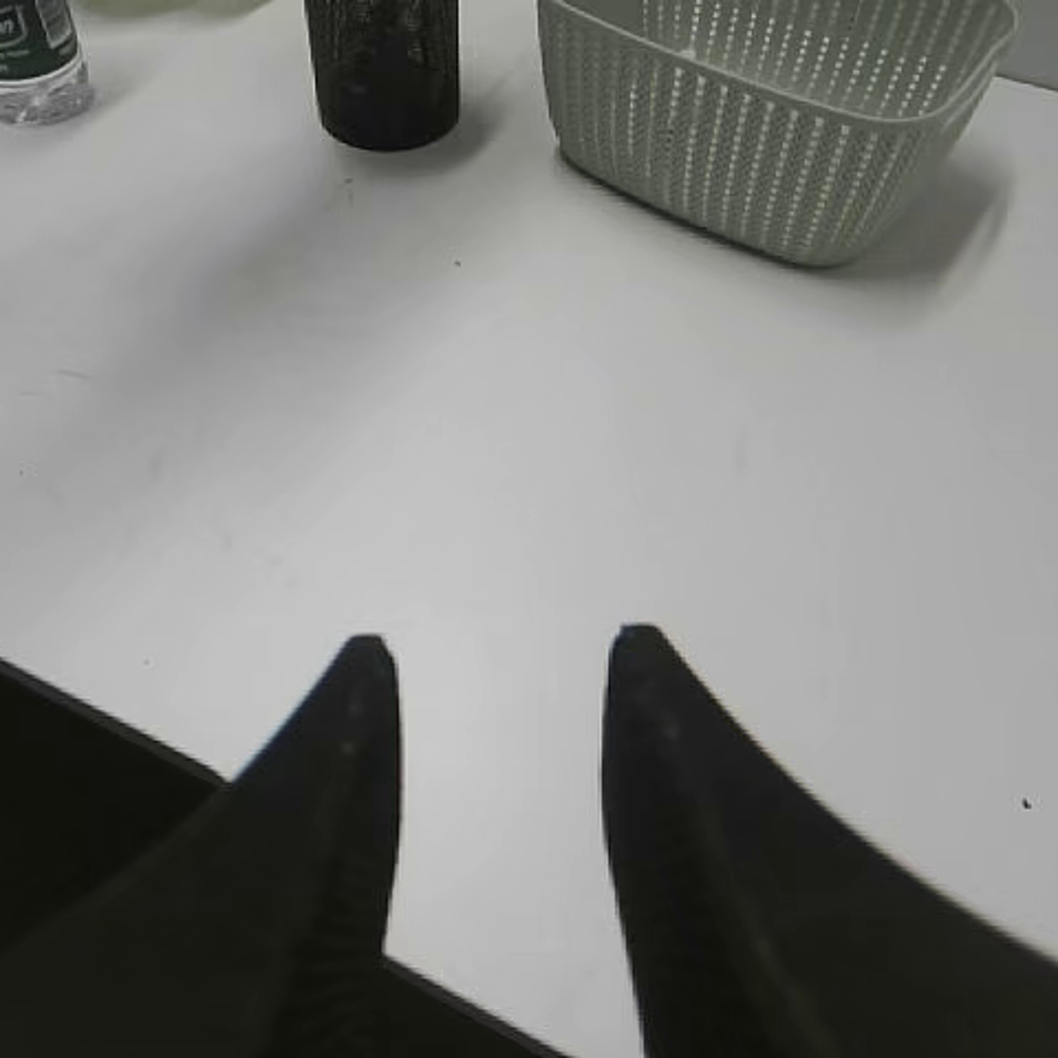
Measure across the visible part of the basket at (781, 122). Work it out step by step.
Actual span ≈ 18.5 cm
Edge pixels: (558, 133), (959, 133)
Span in the image = 959 - 558 = 401 px
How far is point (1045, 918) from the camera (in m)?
0.32
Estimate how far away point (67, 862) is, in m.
1.05
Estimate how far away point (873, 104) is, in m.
0.56
